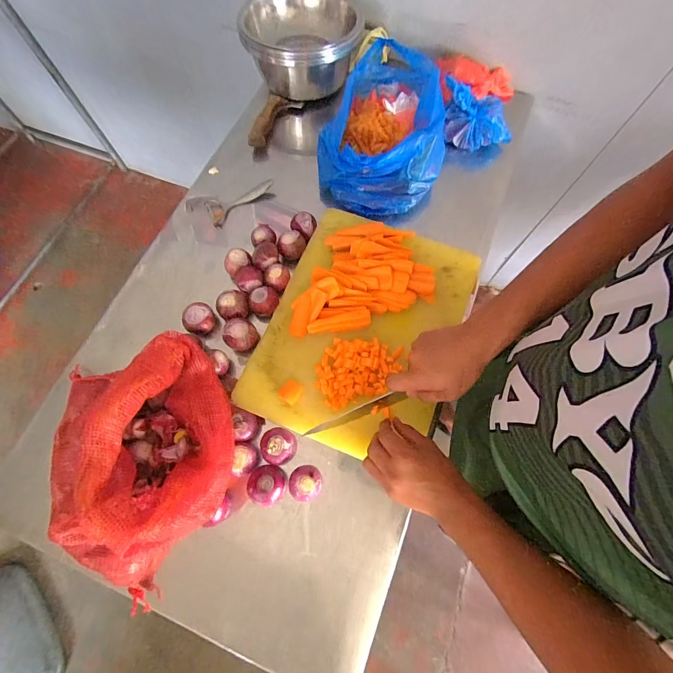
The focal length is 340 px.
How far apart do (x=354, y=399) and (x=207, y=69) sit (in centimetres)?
126.0

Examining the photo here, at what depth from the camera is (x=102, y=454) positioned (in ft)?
1.262

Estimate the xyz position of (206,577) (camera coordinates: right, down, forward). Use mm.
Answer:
(-180, 335, 479)

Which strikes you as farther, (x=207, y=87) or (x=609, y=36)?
(x=207, y=87)

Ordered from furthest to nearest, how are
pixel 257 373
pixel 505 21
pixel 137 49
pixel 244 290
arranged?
1. pixel 137 49
2. pixel 505 21
3. pixel 244 290
4. pixel 257 373

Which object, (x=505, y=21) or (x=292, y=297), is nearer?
(x=292, y=297)

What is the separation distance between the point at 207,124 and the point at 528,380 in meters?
1.583

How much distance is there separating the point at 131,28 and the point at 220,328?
1.178 metres

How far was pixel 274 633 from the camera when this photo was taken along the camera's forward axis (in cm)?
45.7

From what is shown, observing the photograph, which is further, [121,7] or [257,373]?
[121,7]

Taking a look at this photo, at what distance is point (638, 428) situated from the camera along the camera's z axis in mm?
194

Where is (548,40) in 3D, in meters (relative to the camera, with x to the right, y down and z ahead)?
(0.415, -0.577, 0.671)

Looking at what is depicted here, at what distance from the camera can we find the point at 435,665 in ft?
3.430

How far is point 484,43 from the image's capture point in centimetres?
72.8

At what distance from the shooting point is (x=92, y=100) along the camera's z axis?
1.376m

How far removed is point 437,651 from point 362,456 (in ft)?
3.305

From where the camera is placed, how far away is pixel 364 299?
1.855 feet

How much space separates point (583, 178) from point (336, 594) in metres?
1.085

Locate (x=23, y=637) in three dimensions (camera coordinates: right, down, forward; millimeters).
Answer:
(-946, 911, 1041)

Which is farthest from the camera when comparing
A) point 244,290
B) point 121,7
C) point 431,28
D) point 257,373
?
point 121,7

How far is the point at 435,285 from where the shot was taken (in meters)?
0.586

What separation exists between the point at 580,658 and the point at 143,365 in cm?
51.3

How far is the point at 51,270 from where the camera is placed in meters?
1.465
